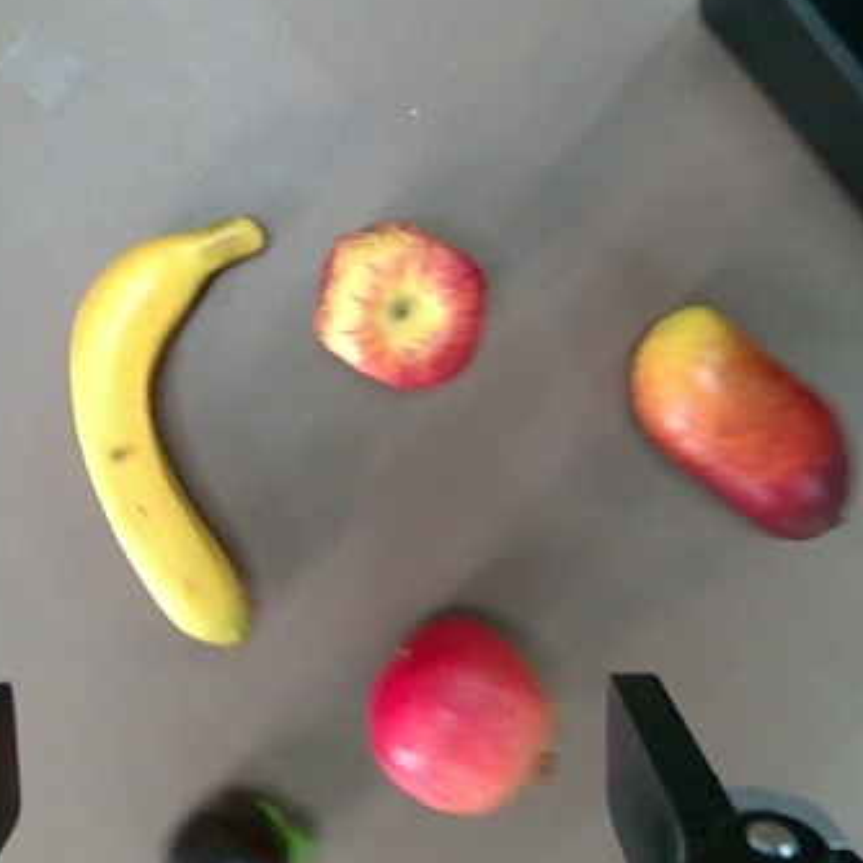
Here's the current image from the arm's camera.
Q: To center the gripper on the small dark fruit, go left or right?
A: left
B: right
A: A
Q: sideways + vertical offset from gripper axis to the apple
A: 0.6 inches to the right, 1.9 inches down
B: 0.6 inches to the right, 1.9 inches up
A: B
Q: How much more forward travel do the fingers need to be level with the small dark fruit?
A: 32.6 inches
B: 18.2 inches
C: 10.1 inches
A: C
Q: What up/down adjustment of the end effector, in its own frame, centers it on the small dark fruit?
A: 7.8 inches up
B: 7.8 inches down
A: B
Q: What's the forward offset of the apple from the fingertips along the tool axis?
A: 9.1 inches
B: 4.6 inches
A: A
